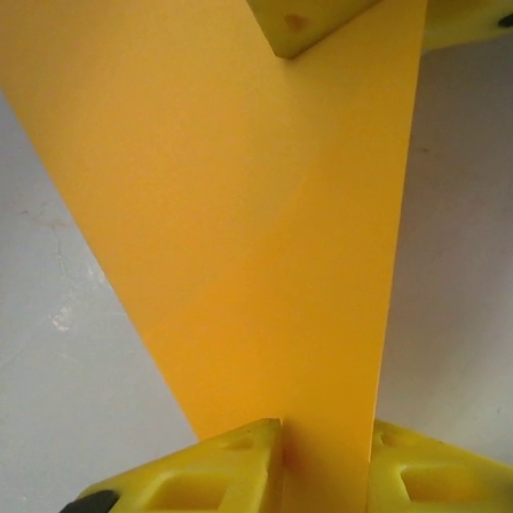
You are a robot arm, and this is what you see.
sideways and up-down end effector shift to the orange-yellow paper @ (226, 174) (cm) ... left by 2.1 / up by 4.7
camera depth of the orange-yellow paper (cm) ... 10.5
